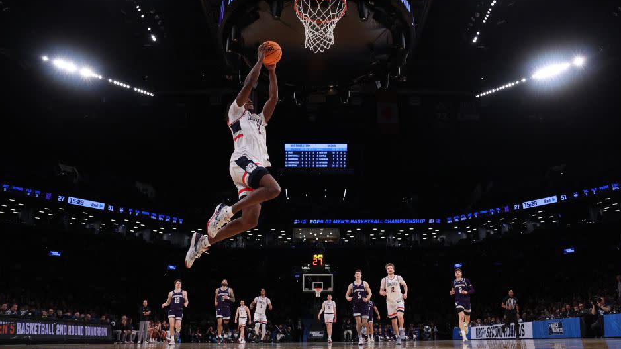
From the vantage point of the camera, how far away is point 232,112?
6504mm

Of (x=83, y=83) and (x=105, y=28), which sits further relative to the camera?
(x=83, y=83)

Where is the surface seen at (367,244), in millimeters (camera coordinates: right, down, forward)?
(4194, 5204, 34796)

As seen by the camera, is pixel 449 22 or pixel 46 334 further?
pixel 449 22

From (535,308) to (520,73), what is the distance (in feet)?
42.7

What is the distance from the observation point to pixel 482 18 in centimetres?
1603

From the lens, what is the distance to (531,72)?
2035cm

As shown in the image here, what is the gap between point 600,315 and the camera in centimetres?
1591

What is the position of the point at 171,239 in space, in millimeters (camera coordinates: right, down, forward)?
(-10283, 4816, 34869)

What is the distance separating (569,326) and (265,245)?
846 inches

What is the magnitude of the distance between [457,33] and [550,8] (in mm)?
3152

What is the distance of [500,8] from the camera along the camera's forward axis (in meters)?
15.4

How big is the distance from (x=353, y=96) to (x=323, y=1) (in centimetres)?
892

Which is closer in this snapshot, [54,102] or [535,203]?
[54,102]

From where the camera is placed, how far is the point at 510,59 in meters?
19.3

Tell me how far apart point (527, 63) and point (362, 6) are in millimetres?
10952

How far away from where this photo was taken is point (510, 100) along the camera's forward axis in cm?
2371

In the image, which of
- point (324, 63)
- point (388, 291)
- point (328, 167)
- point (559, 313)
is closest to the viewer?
point (388, 291)

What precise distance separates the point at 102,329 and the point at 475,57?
18106mm

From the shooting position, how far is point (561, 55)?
62.2ft

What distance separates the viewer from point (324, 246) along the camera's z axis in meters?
34.5

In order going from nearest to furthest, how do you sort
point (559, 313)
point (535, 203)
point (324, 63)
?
point (324, 63) < point (559, 313) < point (535, 203)

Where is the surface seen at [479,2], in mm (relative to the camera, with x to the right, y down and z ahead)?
(5563, -5636, 15442)
